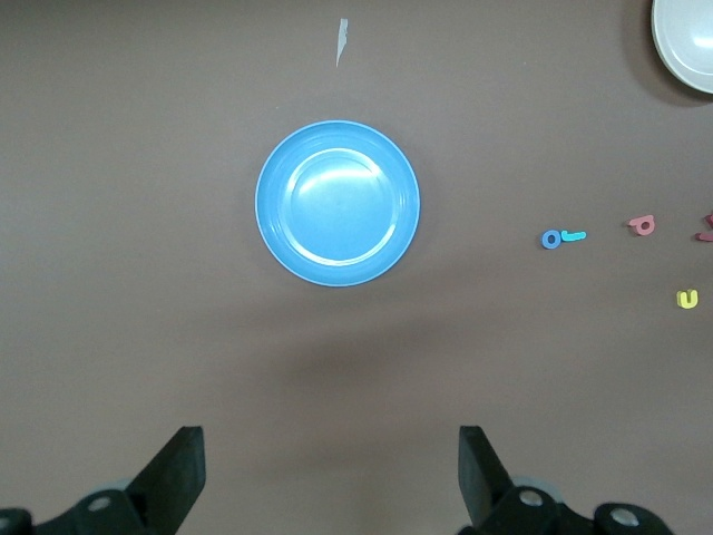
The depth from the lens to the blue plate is 53.7 centimeters.
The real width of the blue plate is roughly 19.6 centimeters.
